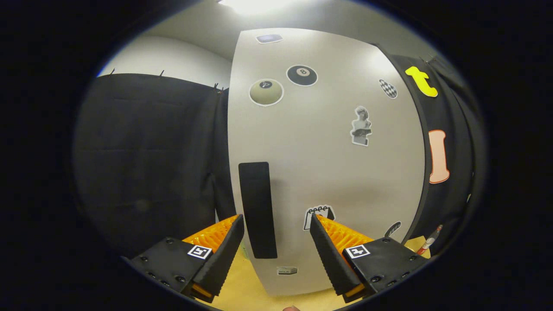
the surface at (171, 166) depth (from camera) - 0.650 meters
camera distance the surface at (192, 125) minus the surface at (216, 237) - 0.679 meters
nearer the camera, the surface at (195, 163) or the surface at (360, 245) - the surface at (360, 245)
